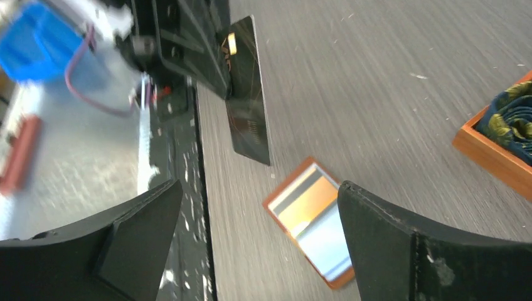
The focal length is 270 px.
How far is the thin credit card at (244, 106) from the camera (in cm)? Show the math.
Physical size ≈ 8.6 cm
Endpoints: (235, 22), (251, 159)
Size in the image = √((251 - 235)² + (159 - 22)²) = 138 px
Distance = focal length × physical size / size in the image = 270 × 8.6 / 138 = 16.8 cm
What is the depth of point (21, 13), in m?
0.737
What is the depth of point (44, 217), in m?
0.544
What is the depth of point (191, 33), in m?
0.193
